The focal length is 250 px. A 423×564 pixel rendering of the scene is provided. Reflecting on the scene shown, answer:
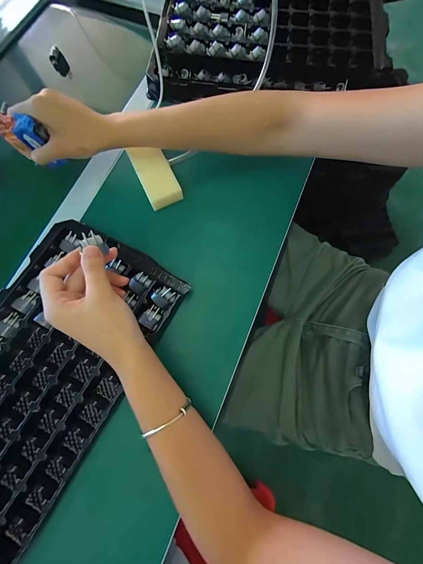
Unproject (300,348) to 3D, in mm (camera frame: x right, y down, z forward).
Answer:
(161, 119, 465)

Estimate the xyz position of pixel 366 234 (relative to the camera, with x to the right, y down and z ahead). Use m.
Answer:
(0.619, -0.196, 0.989)

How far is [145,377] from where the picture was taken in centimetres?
25.7

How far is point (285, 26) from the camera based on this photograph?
0.38m

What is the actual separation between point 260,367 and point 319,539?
238 mm

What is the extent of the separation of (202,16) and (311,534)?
2.282 ft

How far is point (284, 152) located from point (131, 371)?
0.32 metres

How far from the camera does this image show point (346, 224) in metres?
0.98

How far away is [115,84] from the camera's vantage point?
645 mm

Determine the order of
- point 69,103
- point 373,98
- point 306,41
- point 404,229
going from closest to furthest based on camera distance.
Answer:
point 373,98 → point 69,103 → point 306,41 → point 404,229

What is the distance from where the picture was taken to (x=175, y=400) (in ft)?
0.89

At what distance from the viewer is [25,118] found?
0.996 feet

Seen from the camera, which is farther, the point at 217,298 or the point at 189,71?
the point at 189,71

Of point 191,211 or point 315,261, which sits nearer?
point 191,211

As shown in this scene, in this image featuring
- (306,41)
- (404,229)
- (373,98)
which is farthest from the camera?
(404,229)

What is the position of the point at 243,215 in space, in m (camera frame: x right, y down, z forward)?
(0.049, -0.103, 0.375)

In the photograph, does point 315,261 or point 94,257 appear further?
point 315,261

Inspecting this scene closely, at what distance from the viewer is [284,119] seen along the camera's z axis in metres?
0.29

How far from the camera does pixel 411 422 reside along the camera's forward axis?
0.704ft

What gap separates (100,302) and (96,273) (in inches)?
1.11

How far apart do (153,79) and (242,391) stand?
55.7 centimetres

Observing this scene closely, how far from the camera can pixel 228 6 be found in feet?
1.28

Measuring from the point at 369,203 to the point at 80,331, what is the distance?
1053 mm
